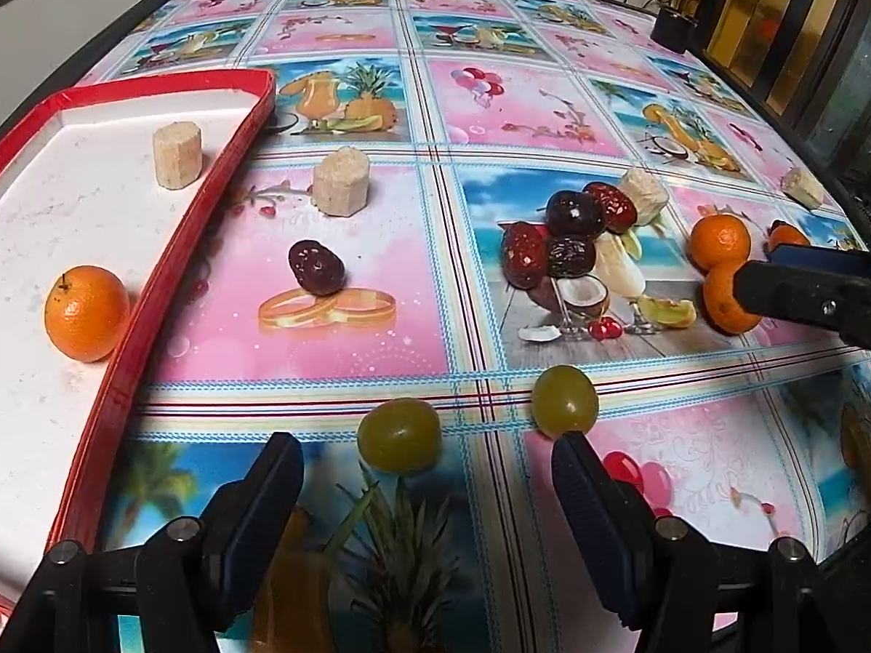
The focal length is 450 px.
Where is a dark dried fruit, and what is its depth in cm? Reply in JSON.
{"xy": [317, 267], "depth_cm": 16.6}
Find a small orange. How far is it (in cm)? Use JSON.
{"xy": [86, 306], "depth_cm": 12.5}
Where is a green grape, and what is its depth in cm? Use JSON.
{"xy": [563, 404], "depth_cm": 13.9}
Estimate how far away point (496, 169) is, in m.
0.240
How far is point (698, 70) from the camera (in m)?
0.461
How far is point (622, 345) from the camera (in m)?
0.178
